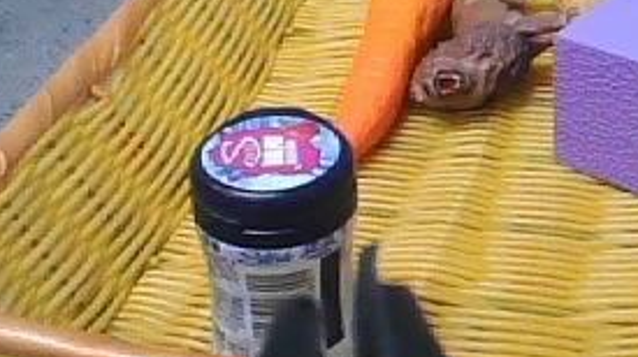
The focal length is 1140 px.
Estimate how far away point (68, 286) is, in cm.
37.1
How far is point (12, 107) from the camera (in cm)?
52.3
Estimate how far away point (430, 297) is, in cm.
39.0
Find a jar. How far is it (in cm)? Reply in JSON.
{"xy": [274, 170], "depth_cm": 31.8}
